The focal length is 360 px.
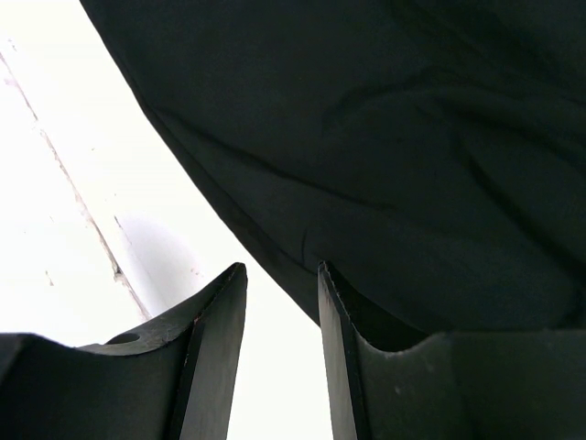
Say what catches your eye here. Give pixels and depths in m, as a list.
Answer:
- cloth (385, 120): 0.237 m

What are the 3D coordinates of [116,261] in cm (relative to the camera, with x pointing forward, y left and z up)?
(27.3, 13.5, -3.0)

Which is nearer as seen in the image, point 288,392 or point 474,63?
point 474,63

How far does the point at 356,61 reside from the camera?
0.783 feet

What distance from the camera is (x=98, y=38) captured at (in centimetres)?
26.4

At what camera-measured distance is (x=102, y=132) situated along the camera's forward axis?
268mm

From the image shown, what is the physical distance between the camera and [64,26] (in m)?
0.27

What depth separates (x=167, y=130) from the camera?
0.26 meters

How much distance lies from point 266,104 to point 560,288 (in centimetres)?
22.7

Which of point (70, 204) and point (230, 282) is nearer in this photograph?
point (230, 282)

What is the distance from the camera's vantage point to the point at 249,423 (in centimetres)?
26.7

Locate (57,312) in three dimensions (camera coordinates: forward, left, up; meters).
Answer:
(0.281, 0.186, -0.070)

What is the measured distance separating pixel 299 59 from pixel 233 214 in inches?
4.53

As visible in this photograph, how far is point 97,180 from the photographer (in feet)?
0.89

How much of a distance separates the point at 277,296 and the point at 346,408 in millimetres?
195

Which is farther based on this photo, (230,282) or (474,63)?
(474,63)

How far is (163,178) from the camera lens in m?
0.26

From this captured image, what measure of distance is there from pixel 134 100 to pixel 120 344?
0.788 ft
